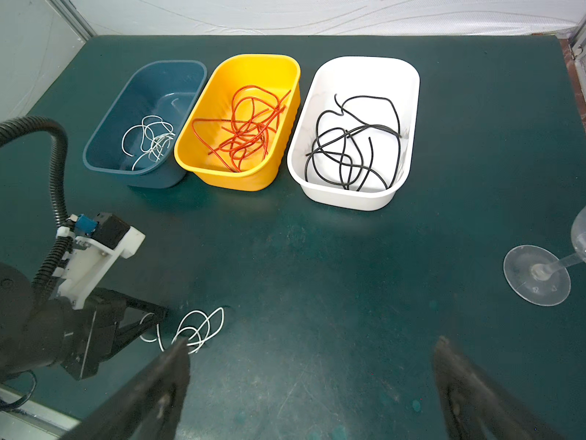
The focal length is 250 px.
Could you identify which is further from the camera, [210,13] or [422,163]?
[210,13]

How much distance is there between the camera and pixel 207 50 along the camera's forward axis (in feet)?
1.986

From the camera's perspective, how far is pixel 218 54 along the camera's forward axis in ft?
1.942

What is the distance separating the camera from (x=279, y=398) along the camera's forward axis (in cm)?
29.1

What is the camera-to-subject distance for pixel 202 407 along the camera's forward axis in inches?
12.04

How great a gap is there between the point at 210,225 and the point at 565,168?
52.9 centimetres

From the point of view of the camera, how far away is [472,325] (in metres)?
0.275

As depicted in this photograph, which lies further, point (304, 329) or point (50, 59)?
point (50, 59)

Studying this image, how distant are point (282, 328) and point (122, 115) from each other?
46.7 cm

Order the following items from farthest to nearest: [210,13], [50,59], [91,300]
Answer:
[50,59] > [210,13] > [91,300]

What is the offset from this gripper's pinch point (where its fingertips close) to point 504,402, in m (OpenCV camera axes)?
(0.049, -0.002, -0.034)

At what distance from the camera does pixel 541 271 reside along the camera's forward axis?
0.902 ft

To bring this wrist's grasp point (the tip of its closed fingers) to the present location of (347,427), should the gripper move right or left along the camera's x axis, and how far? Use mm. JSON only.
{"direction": "right", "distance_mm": 53}

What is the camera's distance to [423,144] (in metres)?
0.380

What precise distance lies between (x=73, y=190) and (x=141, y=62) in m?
0.346

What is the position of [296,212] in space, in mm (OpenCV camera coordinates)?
(8, -12, 381)

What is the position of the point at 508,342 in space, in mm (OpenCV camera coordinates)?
(241, 128, 261)

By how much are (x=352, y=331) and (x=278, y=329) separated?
93 mm

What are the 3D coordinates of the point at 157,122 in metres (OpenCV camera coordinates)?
(-0.276, -0.190, 0.524)

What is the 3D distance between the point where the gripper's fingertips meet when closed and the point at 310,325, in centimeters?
23.2

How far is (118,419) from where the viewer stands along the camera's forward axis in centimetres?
6.6

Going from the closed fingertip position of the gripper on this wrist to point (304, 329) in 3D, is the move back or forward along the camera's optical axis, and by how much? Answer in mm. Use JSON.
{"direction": "forward", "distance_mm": 218}

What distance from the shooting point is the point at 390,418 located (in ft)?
0.855

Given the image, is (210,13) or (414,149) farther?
(210,13)

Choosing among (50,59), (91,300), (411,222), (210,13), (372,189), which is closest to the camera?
(91,300)

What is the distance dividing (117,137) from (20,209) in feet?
0.738

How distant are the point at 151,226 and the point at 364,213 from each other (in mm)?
346
